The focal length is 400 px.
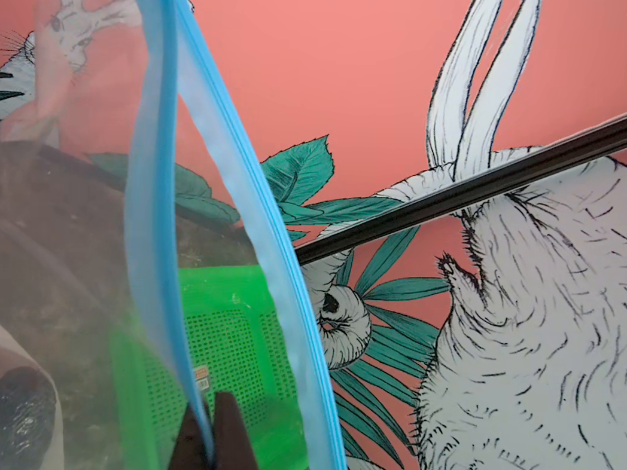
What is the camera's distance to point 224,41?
443mm

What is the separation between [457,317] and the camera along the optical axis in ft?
2.643

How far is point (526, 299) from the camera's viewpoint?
2.504 ft

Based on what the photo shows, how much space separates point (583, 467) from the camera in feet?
2.221

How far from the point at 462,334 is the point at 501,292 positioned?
3.59 inches

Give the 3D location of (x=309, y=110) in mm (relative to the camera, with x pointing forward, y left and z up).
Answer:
(581, 10, 168)

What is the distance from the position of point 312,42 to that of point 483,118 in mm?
324

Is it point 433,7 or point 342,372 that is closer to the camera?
point 433,7

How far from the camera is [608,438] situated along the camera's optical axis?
673 mm

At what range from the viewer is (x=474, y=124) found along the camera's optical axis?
69.1cm

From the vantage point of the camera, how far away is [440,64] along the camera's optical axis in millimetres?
560

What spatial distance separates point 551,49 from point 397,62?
192 millimetres

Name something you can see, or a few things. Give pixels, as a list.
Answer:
- blue zipper strip (152, 149)

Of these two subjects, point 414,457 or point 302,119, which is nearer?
point 302,119

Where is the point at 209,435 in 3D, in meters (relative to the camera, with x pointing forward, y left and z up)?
(0.081, 0.021, -0.037)

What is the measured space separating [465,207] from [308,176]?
0.311 metres

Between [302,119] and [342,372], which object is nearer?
[302,119]

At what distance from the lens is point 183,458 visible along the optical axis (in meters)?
0.074
